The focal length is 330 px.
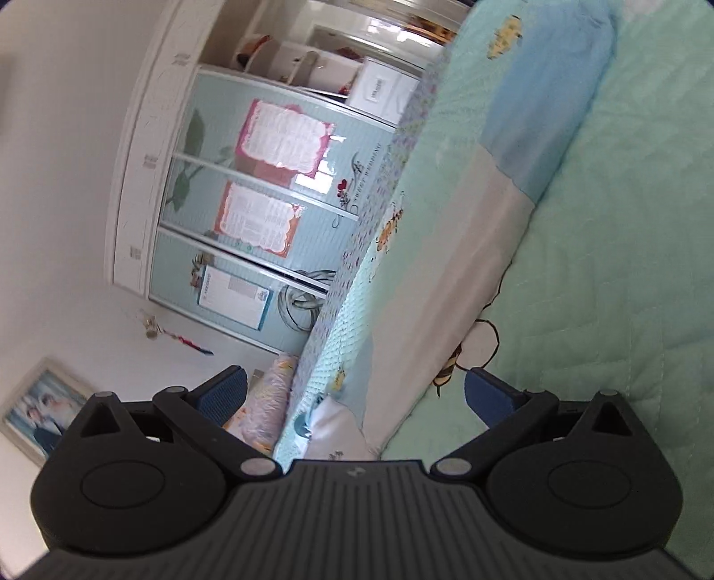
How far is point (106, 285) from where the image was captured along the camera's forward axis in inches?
96.98

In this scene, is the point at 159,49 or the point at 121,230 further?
the point at 121,230

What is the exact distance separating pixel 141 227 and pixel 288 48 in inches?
76.84

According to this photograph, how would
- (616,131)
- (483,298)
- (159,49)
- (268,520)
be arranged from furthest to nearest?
(159,49), (483,298), (616,131), (268,520)

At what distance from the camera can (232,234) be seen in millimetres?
2445

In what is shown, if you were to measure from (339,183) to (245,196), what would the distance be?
71.3 centimetres

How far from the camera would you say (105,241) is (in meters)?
2.366

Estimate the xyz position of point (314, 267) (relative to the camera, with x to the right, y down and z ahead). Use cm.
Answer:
(-34.0, -19.0, 254.6)

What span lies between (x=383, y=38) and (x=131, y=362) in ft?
11.371

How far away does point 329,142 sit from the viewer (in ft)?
6.974

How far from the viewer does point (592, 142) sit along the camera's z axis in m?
0.115

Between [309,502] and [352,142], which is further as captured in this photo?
[352,142]

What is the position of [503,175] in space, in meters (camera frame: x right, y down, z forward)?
(0.092, -0.075, 0.191)

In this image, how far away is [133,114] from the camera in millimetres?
1924

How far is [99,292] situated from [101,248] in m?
0.403

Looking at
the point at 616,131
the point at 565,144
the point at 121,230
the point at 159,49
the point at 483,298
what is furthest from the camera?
the point at 121,230

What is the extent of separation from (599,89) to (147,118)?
2.885 m

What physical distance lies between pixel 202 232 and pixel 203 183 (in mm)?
404

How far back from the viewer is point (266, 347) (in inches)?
112.18

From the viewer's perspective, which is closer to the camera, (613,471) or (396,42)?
(613,471)

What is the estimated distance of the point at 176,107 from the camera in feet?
6.445

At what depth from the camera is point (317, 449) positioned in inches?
16.27

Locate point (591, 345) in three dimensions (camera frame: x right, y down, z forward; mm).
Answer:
(86, 20, 101)
